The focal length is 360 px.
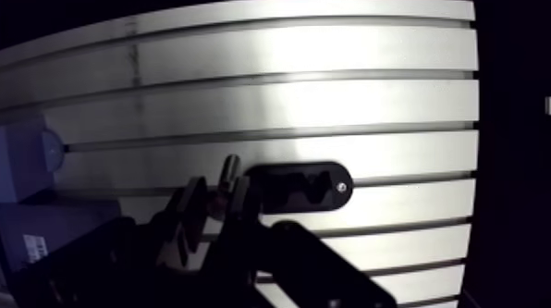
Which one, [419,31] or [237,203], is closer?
[237,203]

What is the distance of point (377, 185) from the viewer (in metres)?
0.327

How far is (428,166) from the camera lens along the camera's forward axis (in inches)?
12.54

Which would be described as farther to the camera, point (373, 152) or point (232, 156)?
point (373, 152)

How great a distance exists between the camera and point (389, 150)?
318 mm

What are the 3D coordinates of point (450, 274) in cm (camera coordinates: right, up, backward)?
(19.3, -13.3, -34.2)

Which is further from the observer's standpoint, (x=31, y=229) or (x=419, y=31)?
(x=31, y=229)

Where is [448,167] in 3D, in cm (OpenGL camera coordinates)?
(16.9, -1.3, -31.7)

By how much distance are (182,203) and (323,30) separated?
0.215 metres

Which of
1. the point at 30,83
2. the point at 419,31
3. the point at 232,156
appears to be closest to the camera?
the point at 232,156

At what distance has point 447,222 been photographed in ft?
1.100

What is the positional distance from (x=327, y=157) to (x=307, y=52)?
97 millimetres

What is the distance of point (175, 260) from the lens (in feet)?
0.411

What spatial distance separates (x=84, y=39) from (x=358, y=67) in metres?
0.268

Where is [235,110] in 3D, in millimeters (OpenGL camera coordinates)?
(-36, 39, -315)

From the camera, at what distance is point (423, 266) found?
34.6 centimetres

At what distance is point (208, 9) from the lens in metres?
0.296

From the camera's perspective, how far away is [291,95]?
311 mm

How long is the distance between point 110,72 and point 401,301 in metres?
0.388

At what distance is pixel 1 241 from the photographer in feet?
1.142

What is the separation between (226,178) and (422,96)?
8.30 inches

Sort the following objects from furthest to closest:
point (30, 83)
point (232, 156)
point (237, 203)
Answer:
point (30, 83)
point (232, 156)
point (237, 203)

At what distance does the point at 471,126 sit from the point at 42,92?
44.9cm
